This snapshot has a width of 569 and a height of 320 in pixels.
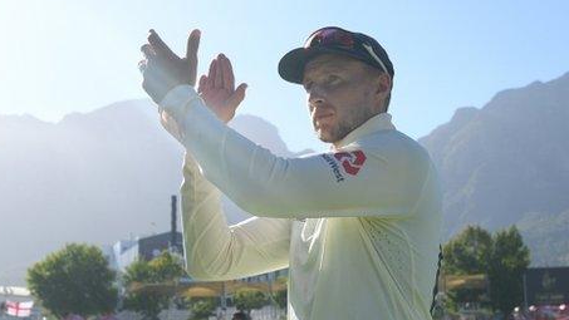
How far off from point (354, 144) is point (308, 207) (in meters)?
0.27

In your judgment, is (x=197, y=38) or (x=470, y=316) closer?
(x=197, y=38)

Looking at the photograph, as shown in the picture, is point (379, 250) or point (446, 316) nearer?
point (379, 250)

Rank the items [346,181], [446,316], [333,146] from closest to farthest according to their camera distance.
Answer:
[346,181] < [333,146] < [446,316]

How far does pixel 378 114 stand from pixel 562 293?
79549 millimetres

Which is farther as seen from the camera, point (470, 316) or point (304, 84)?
point (470, 316)

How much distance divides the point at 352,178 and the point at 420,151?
279 millimetres

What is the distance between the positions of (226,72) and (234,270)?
28.6 inches

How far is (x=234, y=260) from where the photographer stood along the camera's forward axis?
2988 mm

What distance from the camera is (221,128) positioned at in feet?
7.58

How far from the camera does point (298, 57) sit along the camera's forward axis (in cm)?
269

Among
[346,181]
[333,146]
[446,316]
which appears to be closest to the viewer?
[346,181]

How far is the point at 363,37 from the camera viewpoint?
2637 mm

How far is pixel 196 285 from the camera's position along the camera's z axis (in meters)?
60.7

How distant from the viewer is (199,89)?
293 centimetres

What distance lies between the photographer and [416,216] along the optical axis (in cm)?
248

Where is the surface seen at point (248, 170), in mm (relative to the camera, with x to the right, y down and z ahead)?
(-100, 27, 2260)

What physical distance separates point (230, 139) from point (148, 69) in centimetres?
40

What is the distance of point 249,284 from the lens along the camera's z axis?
56983mm

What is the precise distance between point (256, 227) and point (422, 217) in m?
0.75

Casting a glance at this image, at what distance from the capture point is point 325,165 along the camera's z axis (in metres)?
2.31

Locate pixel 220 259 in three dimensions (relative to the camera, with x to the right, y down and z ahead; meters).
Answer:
(-0.23, 0.35, 2.94)

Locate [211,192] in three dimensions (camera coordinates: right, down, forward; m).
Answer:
(-0.25, 0.11, 2.79)
